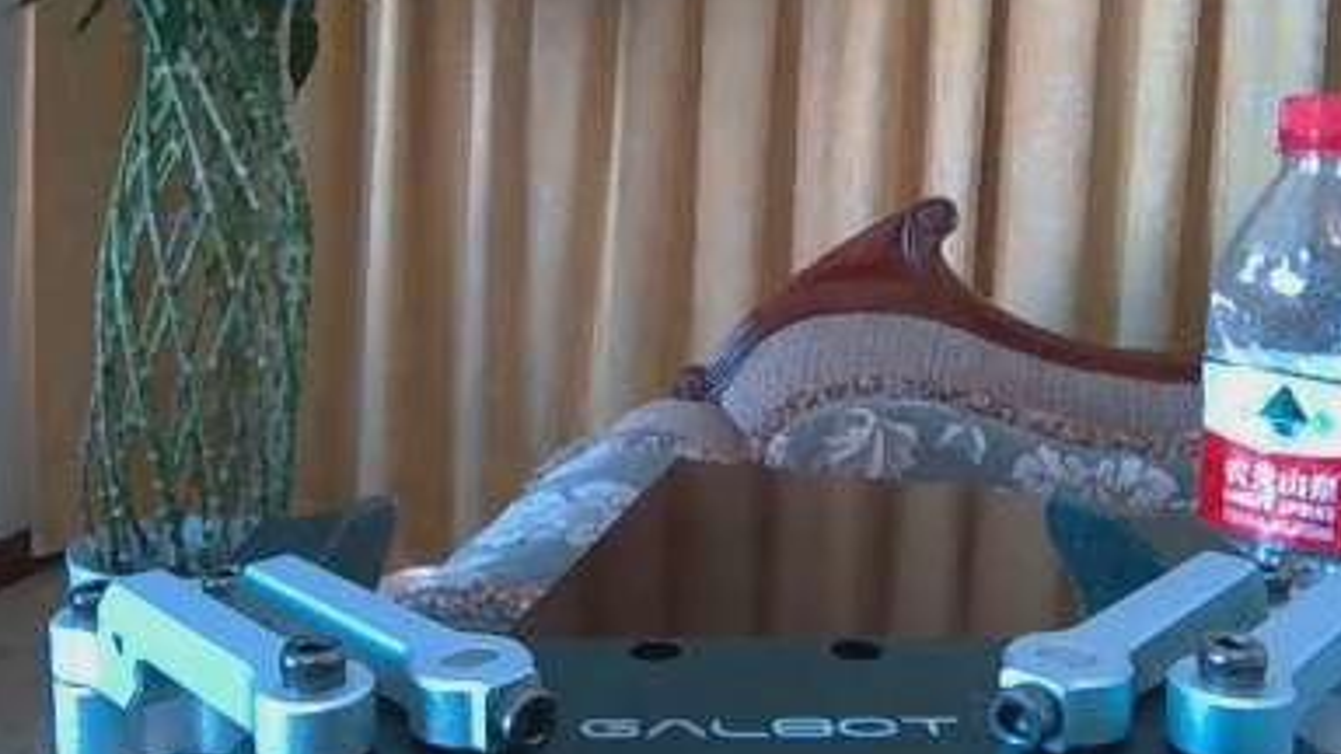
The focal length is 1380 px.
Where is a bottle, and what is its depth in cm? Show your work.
Pixel: (1314, 368)
Endpoints: (1308, 554), (1324, 97)
Apparent span = √((1324 - 1308)² + (554 - 97)²) = 457 px
True span ≈ 14.6 cm
Distance from the camera = focal length × true span / apparent span = 1380 × 14.6 / 457 = 44.1 cm
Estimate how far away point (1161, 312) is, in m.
2.34
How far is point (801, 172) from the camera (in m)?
2.50
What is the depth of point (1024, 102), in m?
2.37
